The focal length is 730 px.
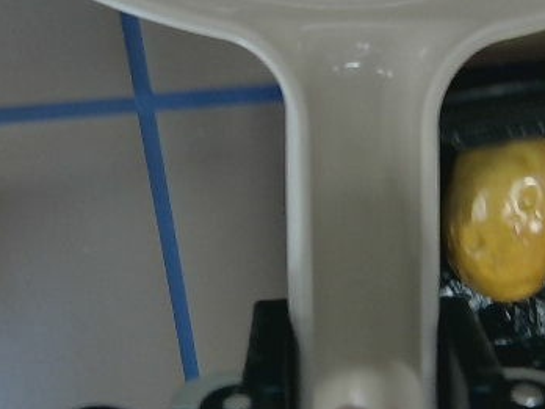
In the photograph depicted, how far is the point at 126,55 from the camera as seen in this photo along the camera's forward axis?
39.8cm

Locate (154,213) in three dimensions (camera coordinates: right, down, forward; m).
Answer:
(-0.069, 0.005, 0.437)

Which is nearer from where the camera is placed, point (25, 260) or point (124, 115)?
point (124, 115)

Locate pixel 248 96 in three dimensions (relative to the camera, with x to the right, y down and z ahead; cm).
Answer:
(-1.3, -6.0, 40.3)

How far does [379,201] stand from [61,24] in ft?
0.985

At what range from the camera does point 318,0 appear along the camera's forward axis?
17.0cm

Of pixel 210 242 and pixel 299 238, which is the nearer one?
pixel 299 238

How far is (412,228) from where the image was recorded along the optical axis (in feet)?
0.462

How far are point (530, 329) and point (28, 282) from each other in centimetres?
30.1

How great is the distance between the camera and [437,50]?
139 mm

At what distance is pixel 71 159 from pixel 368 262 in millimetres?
316

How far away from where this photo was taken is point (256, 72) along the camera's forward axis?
39.8 centimetres

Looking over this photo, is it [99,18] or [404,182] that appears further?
[99,18]

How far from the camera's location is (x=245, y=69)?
15.64 inches

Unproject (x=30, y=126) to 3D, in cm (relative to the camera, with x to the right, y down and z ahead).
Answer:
(-13.7, -4.5, 42.0)

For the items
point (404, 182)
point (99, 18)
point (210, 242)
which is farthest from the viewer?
point (210, 242)

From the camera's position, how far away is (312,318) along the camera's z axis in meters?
0.141

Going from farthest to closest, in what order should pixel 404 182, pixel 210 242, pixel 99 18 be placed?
pixel 210 242 → pixel 99 18 → pixel 404 182

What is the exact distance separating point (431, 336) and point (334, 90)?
0.167 ft

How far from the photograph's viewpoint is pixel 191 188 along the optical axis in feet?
1.410

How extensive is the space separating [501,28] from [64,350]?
0.408 meters

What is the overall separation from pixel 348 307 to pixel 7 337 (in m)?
0.392

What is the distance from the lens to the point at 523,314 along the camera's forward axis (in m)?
0.408
